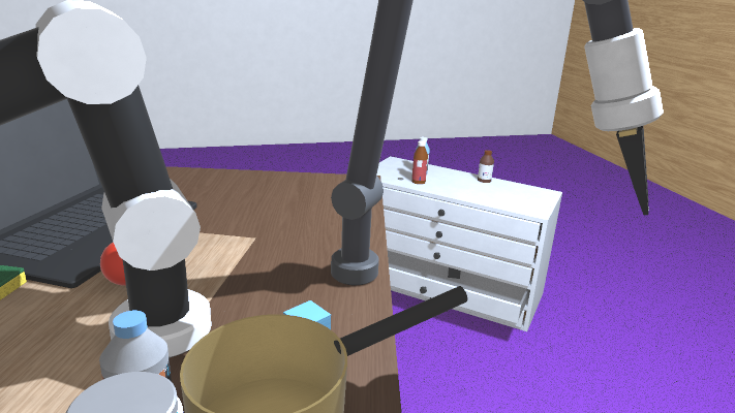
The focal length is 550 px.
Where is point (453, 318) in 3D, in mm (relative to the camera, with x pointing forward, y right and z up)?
(2162, 342, -445)

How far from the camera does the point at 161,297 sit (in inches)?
28.44

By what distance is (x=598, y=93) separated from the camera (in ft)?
2.143

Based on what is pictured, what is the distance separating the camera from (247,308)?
2.766 ft

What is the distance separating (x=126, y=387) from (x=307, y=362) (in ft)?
0.789

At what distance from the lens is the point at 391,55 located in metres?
0.764

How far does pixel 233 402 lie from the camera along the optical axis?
659 millimetres

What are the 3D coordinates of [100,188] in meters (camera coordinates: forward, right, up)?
(1.215, -0.569, 0.039)

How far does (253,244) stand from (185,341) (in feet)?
1.044

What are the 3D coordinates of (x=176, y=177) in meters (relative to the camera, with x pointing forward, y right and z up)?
(1.331, -0.451, 0.070)

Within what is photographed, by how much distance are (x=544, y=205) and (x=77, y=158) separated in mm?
1533

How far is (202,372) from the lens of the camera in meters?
0.628

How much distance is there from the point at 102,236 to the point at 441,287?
1.311 metres

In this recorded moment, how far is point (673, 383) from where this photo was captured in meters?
1.845

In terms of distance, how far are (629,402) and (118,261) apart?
1630mm

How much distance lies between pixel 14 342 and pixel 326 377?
42.1 centimetres

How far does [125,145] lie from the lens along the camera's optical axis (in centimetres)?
63.2

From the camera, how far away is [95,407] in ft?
1.508
